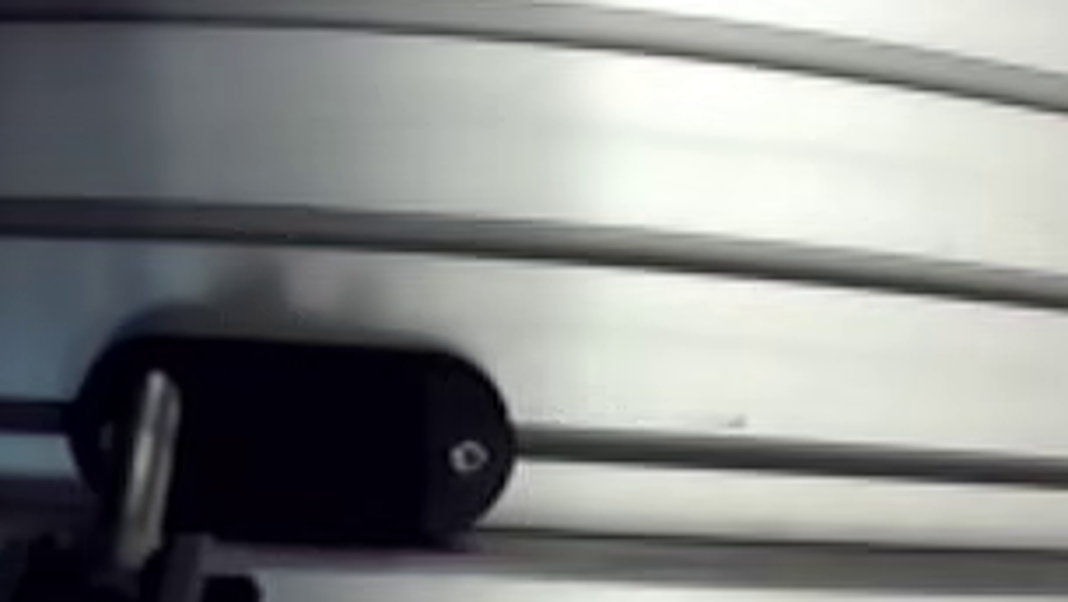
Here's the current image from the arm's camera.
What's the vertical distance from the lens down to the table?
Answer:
29.3 centimeters
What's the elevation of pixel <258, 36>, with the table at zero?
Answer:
0.0 centimeters
